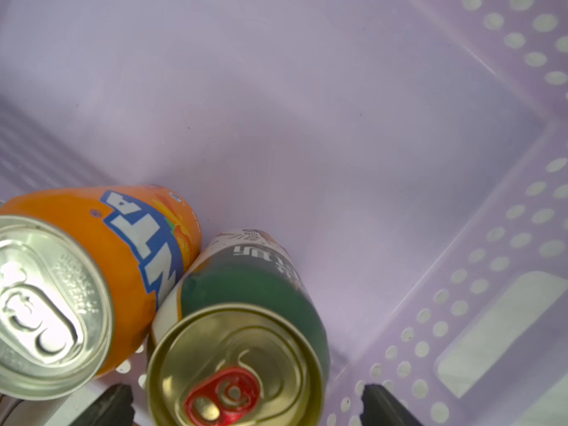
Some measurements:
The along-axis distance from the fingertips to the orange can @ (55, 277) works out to 0.7 centimetres.
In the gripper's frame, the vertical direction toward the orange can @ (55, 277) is up.
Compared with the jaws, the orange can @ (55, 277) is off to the left.
